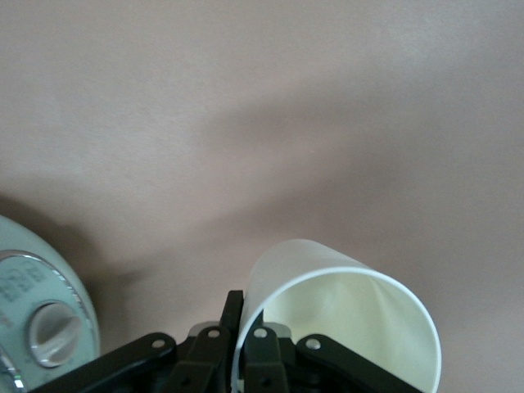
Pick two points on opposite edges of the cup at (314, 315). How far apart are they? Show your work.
Real size ≈ 7.6 cm
Endpoints: (241, 315), (429, 316)
Apparent size = √((429 - 241)² + (316 - 315)²) = 188 px
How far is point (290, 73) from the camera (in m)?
0.26
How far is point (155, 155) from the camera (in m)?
0.27
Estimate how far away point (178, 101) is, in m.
0.26
